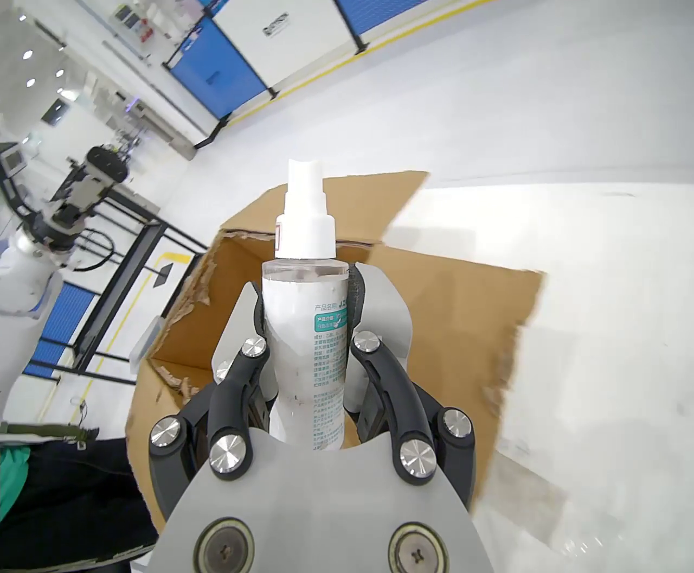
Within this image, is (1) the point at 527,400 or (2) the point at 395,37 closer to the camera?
(1) the point at 527,400

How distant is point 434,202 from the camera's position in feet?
1.33

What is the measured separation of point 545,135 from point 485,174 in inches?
11.19

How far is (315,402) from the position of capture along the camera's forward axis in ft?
0.35

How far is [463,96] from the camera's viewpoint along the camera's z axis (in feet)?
4.67

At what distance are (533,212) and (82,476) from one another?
106.1cm

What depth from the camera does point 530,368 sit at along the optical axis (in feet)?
0.83

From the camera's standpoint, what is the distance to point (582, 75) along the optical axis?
1025 millimetres

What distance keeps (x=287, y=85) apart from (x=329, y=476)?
3915 millimetres

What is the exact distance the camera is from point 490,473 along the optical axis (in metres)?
0.24

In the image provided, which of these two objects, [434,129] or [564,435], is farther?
[434,129]

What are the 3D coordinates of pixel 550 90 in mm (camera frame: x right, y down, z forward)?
(1022, -878, 1099)

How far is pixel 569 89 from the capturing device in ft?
3.42

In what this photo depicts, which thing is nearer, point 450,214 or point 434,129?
point 450,214

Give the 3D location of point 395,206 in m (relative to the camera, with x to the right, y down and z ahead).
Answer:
(0.058, -0.067, 0.241)

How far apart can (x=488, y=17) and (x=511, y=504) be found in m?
2.60

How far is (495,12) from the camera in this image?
158.0cm

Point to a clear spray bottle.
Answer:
(303, 336)
